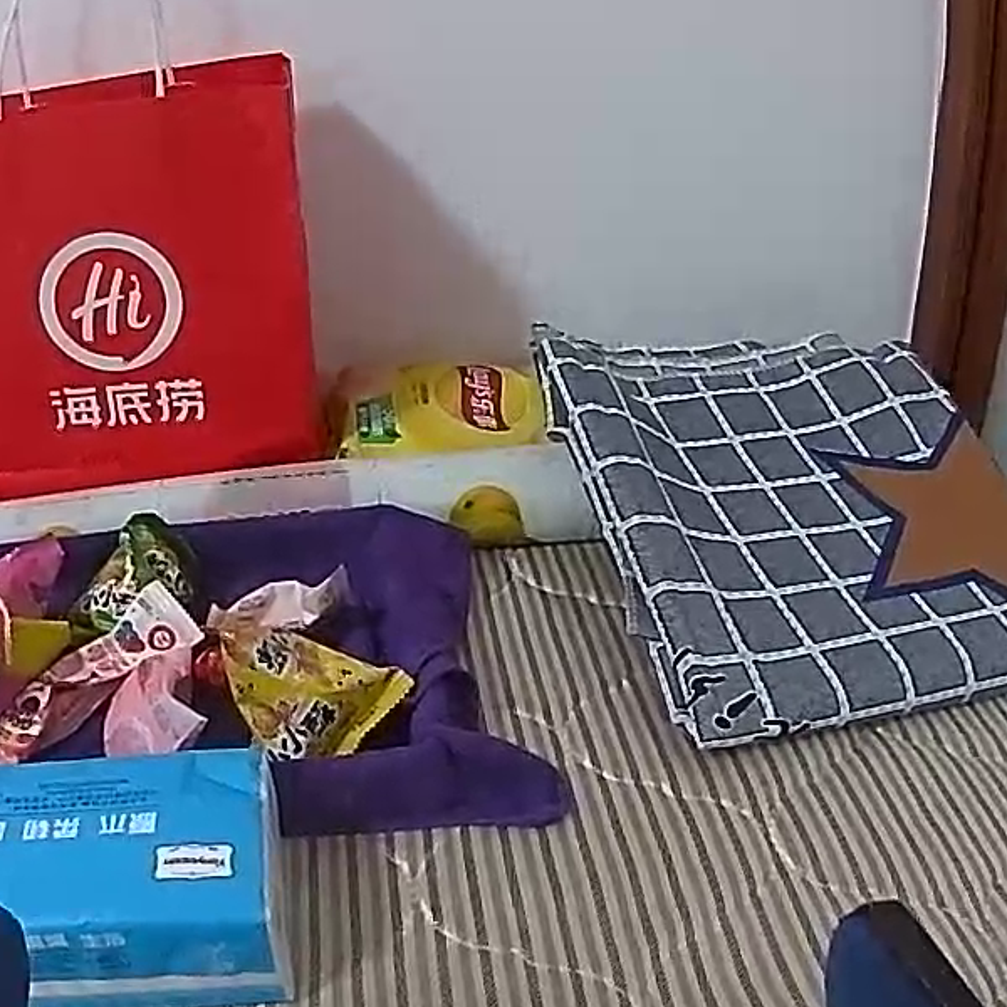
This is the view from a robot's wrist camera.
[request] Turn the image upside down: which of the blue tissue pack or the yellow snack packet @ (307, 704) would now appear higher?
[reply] The blue tissue pack.
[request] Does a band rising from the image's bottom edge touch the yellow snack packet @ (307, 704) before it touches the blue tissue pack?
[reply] No.
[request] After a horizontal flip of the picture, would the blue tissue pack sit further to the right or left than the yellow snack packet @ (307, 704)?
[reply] Right.
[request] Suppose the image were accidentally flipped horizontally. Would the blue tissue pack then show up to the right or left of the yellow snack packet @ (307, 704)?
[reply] Right.
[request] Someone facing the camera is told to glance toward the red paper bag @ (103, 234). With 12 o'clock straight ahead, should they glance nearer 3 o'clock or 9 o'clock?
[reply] 3 o'clock.
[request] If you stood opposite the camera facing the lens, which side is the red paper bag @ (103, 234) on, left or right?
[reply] Right.
